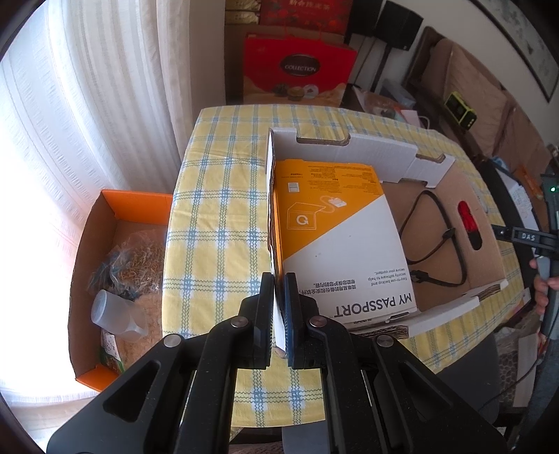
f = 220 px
By my estimate, the surface at (341, 301) is 5.2 in from the camera.
When the surface at (317, 398) and the surface at (232, 100) are compared by distance to the camera, the closer is the surface at (317, 398).
Of the two, the surface at (402, 293) and the surface at (287, 162), the farther is the surface at (287, 162).
The real-world distance between the surface at (232, 100) and the surface at (402, 293) is approximately 27.5 in.
By my estimate, the surface at (447, 207) is 9.3 in from the camera.
